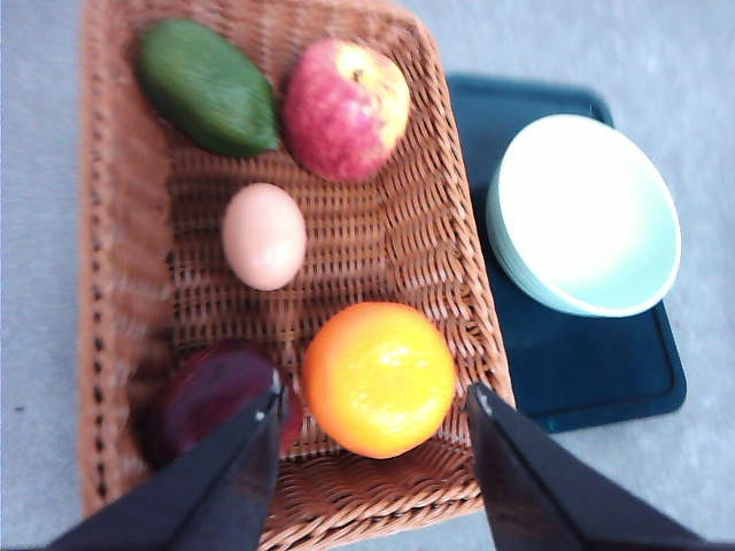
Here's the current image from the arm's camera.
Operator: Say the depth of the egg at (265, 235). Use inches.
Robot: 10.5
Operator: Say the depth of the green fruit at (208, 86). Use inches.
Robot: 10.6
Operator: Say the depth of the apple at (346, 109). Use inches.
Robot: 10.7
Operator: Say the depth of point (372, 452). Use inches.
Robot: 9.8
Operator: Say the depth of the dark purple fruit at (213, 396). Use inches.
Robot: 8.6
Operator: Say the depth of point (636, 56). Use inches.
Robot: 19.6
